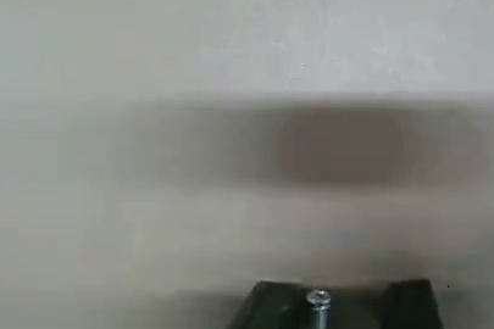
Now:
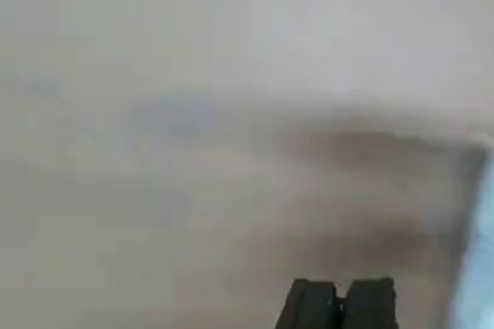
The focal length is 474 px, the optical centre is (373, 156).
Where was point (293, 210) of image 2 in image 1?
out of view
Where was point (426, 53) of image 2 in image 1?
out of view
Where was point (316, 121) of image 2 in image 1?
out of view
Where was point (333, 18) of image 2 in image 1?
out of view
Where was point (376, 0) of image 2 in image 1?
out of view
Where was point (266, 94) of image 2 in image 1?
out of view
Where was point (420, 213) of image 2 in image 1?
out of view
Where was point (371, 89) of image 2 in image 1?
out of view
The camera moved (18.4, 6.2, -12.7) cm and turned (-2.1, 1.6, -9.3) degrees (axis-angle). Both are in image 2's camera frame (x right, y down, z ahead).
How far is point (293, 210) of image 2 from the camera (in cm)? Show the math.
Same point in image 1: out of view, so can't triangulate
Depth ~ 30.2 cm
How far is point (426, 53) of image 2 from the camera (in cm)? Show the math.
Same point in image 1: out of view, so can't triangulate
Depth ~ 28.9 cm
